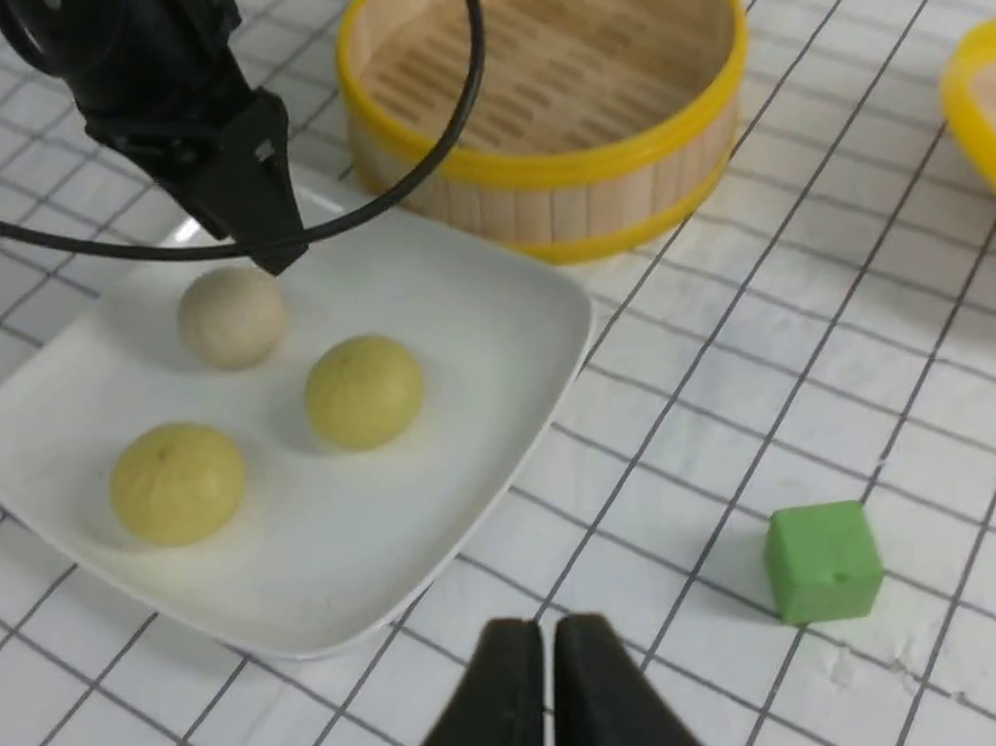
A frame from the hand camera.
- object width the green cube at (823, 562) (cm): 4.2
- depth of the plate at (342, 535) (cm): 45.3
